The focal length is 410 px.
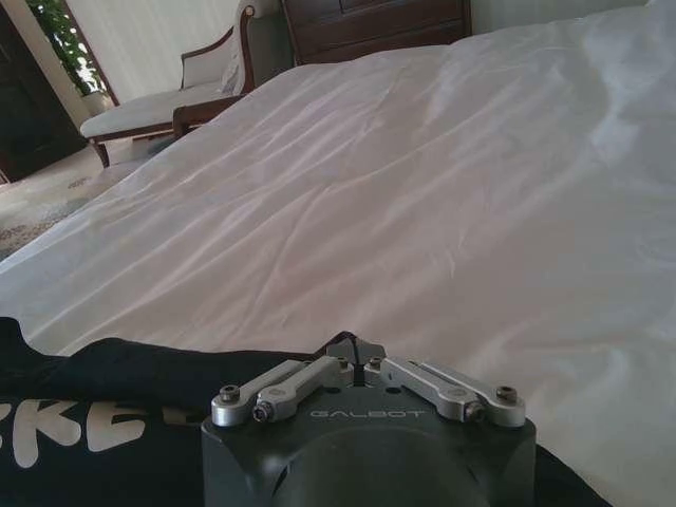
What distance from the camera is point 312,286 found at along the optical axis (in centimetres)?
38.7

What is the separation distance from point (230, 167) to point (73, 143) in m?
4.40

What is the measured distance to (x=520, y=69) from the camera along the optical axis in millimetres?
778

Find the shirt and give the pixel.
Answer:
(115, 416)

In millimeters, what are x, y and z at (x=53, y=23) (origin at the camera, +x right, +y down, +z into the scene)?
(-2963, -2458, 4330)

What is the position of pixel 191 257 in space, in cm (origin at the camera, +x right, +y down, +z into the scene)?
(-17.0, 0.1, 49.4)

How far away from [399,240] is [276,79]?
1.01 metres

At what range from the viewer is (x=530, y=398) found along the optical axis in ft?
0.84

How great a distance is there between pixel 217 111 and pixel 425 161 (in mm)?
1204

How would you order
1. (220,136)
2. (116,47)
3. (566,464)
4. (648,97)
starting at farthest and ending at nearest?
1. (116,47)
2. (220,136)
3. (648,97)
4. (566,464)

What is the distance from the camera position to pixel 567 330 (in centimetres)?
28.9

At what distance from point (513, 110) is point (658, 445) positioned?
20.49 inches

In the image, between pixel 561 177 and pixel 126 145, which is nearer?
pixel 561 177

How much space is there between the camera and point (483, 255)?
14.25 inches

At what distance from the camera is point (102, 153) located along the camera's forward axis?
3.38 m

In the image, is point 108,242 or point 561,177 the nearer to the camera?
point 561,177

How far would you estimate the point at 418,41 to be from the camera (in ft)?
8.15

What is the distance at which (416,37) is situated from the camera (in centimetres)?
248.2
